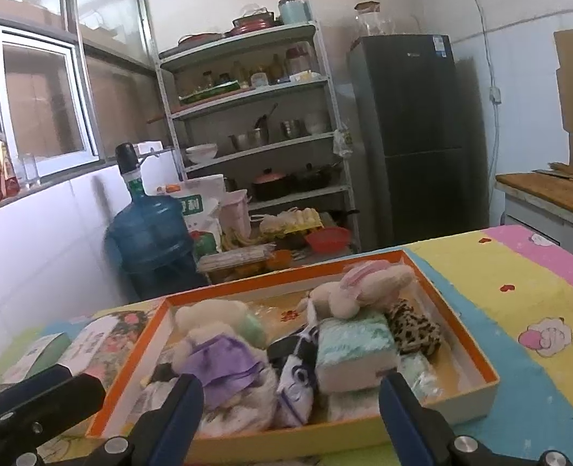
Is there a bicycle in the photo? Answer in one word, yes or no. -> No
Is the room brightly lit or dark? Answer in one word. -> Bright
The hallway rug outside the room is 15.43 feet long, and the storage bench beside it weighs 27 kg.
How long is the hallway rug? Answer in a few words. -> 15.43 feet
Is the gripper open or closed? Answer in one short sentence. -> The gripper is open.
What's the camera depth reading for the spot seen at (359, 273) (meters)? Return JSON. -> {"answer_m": 0.244}
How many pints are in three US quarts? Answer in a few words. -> Six pints
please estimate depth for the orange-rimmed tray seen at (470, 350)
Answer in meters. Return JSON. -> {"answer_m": 0.205}
